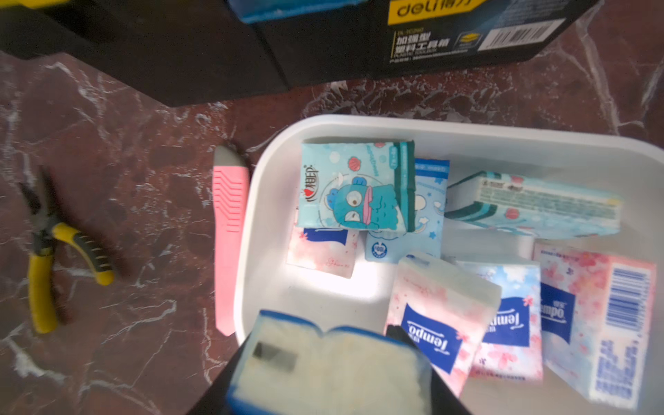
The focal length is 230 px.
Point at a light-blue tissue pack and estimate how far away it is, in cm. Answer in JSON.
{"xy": [388, 245], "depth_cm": 16.8}
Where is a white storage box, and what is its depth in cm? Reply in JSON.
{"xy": [538, 160], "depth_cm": 14.0}
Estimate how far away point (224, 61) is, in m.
0.165
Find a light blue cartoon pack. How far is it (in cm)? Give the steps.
Position in the image: (358, 177)
Endpoints: (300, 186), (414, 186)
Size in the image = 414 - 300 = 114 px
Physical size ≈ 7.1 cm
Depth = focal length · physical size / size in the image = 230 · 7.1 / 114 = 14.3 cm
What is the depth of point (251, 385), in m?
0.060
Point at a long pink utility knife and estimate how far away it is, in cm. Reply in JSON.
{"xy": [231, 172], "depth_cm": 20.7}
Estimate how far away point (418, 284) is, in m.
0.139
